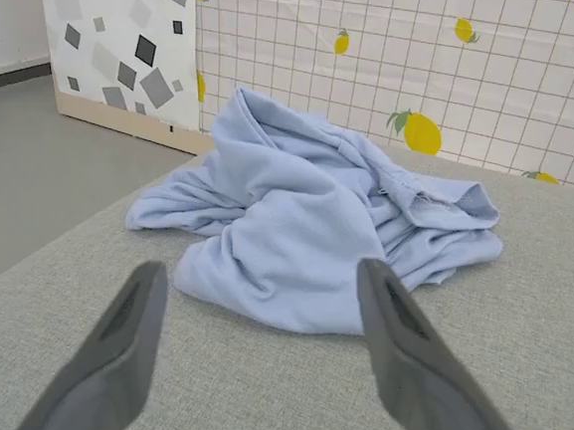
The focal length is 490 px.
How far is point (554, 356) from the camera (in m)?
0.266
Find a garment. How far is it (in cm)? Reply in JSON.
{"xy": [300, 200], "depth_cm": 27.2}
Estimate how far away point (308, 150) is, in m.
0.313
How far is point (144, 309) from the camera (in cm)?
9.4
